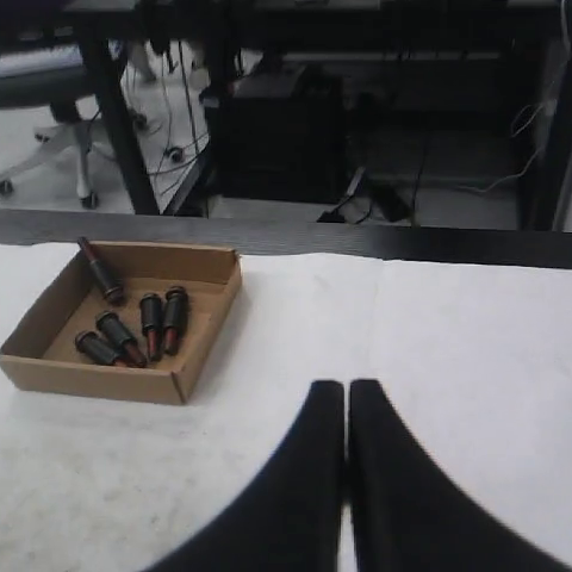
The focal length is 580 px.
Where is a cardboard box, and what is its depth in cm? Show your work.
Pixel: (38, 356)
Edge pixels: (29, 310), (221, 328)
Size in pixels = sqrt((221 - 29)^2 + (328 - 310)^2) = 193 px
Physical size: about 16.7 cm
Distance = focal length * physical size / size in pixels = 580 * 16.7 / 193 = 50.2 cm
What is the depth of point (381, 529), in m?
0.068
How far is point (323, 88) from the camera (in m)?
1.832
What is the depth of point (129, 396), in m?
0.467
